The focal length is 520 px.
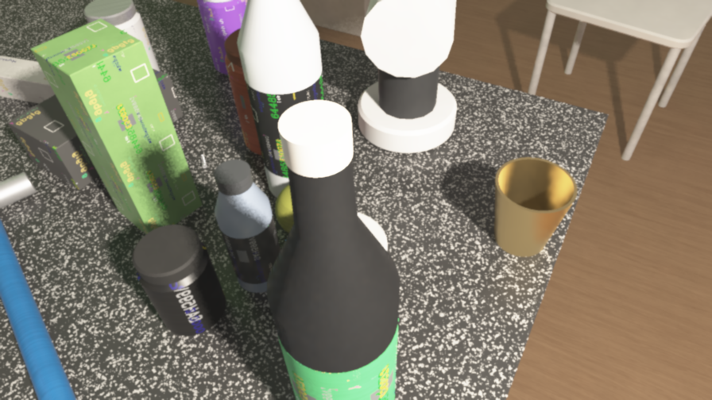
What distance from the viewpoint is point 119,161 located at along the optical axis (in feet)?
1.595

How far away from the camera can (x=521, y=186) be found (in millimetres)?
539

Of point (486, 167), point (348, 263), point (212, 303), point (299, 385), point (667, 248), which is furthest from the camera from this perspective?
point (667, 248)

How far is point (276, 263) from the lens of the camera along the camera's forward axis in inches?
11.16

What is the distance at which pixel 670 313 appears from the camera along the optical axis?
4.588 ft

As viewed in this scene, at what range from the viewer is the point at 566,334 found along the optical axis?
1367 millimetres

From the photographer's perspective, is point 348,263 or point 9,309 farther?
point 9,309

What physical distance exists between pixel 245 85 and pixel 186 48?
1.077 ft

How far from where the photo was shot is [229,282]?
525mm

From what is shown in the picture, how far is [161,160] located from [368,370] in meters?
0.328

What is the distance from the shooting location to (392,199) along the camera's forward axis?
59.6 cm

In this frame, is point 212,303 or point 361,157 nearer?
point 212,303

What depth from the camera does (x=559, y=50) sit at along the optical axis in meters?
2.307

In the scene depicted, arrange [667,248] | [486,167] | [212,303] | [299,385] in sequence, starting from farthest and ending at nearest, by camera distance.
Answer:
[667,248] > [486,167] > [212,303] > [299,385]

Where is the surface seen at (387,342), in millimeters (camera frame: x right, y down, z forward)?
(18, 83, 302)

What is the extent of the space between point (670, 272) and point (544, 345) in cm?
46.4

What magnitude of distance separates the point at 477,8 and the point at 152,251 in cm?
250.8

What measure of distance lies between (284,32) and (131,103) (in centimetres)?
15.2

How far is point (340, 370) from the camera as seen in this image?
0.970 ft

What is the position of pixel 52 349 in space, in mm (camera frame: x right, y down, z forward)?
(-268, 132, 460)

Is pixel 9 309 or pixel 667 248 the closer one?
pixel 9 309

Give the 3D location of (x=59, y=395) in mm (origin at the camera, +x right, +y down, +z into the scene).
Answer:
(-241, 159, 425)

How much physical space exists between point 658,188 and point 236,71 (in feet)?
5.281
